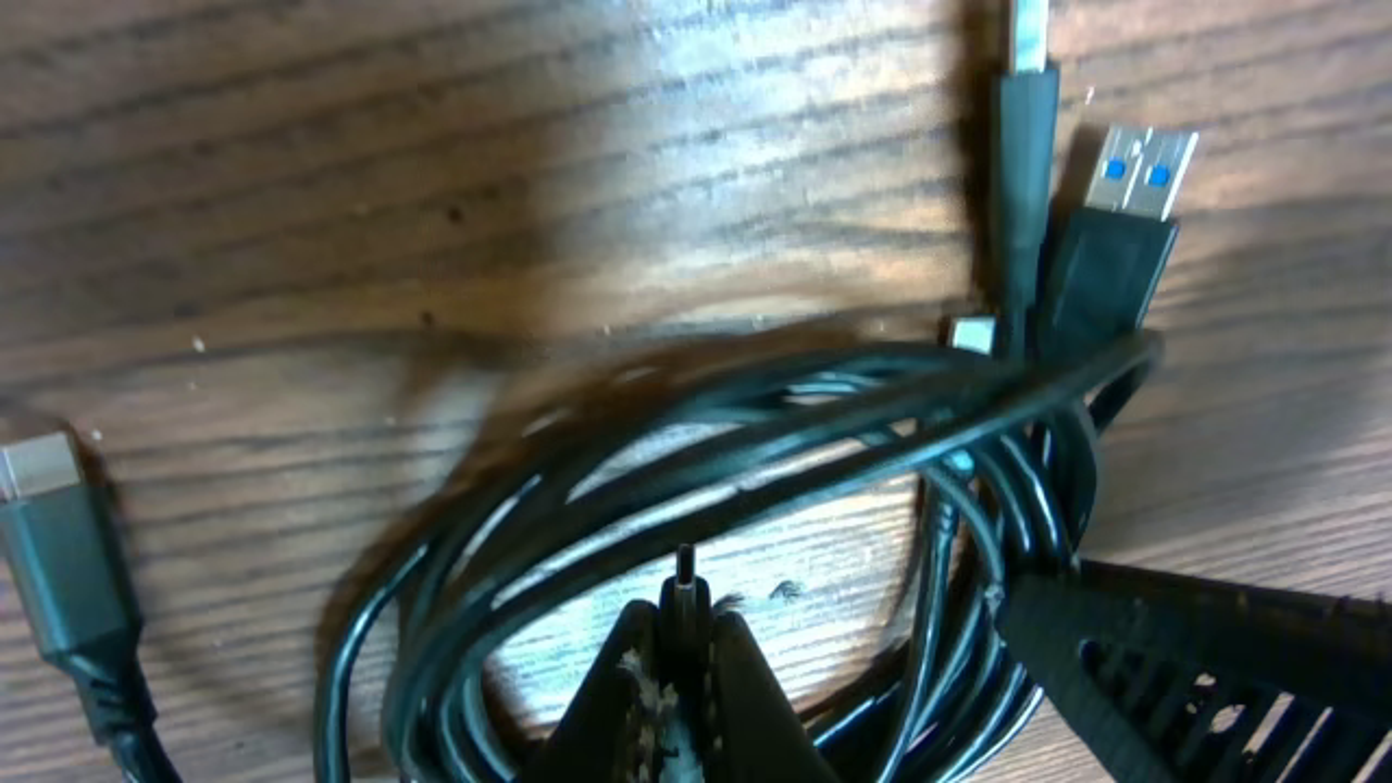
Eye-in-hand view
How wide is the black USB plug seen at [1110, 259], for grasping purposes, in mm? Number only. 16
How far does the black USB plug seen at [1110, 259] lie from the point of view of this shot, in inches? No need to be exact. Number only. 4
